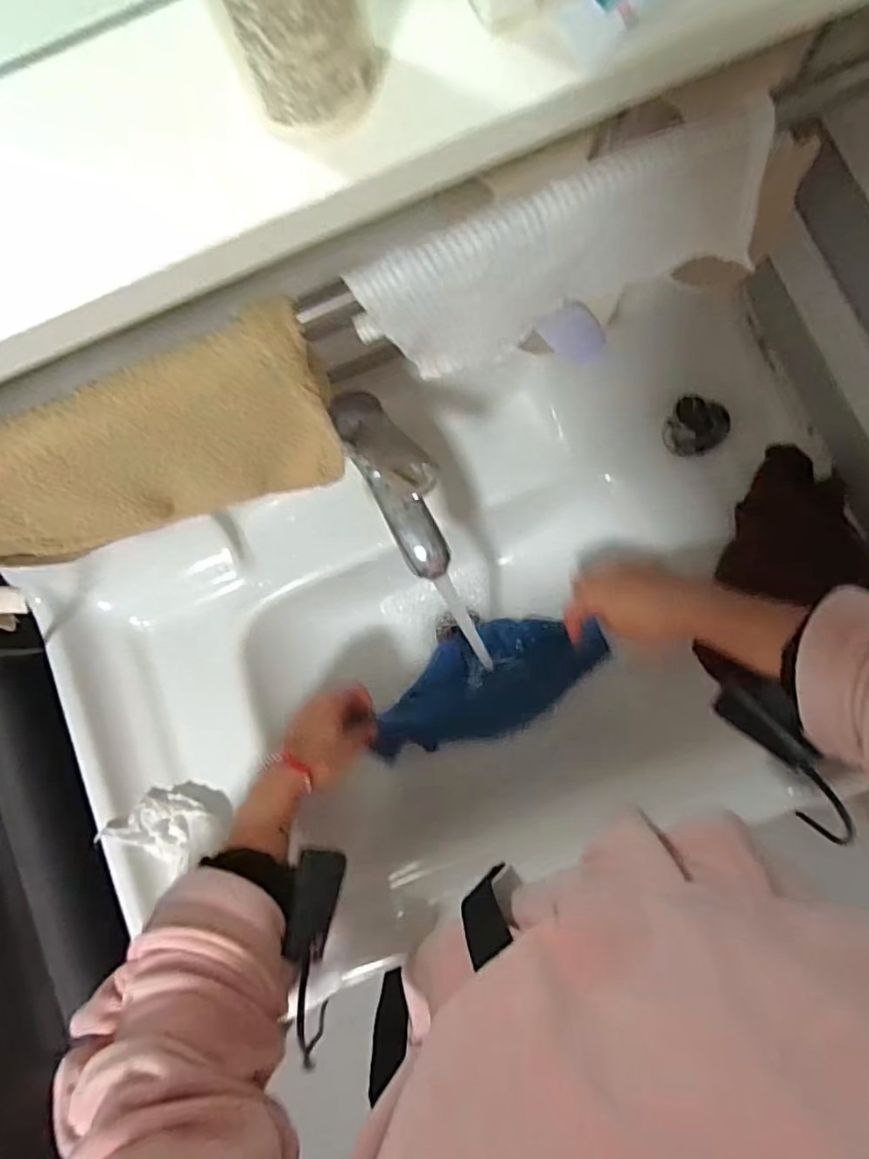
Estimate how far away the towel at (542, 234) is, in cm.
31.7
